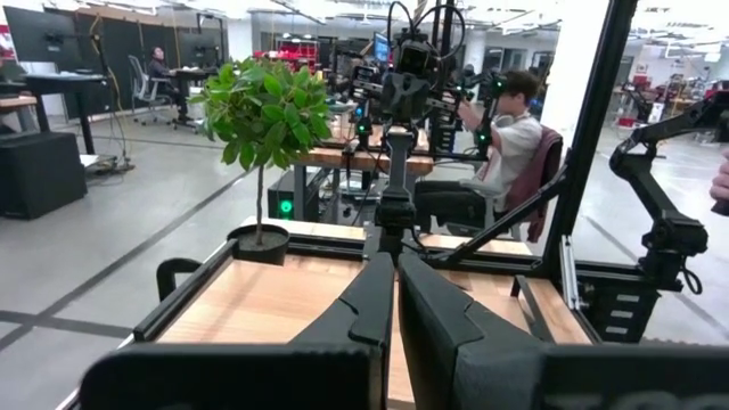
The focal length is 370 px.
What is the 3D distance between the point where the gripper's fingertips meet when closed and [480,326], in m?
0.046

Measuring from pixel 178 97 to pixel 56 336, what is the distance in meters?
4.190

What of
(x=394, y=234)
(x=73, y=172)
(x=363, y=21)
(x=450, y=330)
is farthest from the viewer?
(x=363, y=21)

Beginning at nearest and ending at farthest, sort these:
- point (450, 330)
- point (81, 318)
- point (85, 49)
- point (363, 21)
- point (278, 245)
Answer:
point (450, 330) → point (278, 245) → point (81, 318) → point (85, 49) → point (363, 21)

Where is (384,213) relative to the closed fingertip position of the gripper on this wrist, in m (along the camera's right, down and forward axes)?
(0.029, -0.007, 0.706)

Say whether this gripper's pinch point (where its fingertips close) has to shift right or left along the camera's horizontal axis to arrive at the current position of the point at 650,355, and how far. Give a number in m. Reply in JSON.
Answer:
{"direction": "right", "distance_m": 0.018}

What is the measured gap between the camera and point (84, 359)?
1.610 m

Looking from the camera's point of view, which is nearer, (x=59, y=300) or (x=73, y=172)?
(x=59, y=300)

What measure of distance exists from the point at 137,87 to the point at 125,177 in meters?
1.534

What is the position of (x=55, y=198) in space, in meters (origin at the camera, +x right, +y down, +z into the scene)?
(-2.510, -0.077, 2.940)

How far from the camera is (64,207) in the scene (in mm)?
3032

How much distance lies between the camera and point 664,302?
2352 mm

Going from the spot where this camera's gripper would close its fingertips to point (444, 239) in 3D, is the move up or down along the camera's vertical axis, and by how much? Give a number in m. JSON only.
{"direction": "down", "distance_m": 0.064}

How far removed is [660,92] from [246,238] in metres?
5.580

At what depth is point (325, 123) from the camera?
602mm

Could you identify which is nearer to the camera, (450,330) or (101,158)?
(450,330)

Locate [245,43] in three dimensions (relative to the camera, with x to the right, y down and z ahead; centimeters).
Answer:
(-158.9, -215.4, 480.6)

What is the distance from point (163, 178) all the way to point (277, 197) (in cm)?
215.7

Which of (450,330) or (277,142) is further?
(277,142)

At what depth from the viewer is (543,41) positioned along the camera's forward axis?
4.270 meters

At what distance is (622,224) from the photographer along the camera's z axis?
3.434m

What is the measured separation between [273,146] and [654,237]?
0.841 m

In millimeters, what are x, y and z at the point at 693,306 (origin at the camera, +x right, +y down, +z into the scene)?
(2074, 627, 2320)

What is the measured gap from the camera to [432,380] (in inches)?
2.83

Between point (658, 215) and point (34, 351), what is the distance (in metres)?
2.365

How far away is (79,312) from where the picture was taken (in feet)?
6.199

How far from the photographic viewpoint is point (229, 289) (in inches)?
18.34
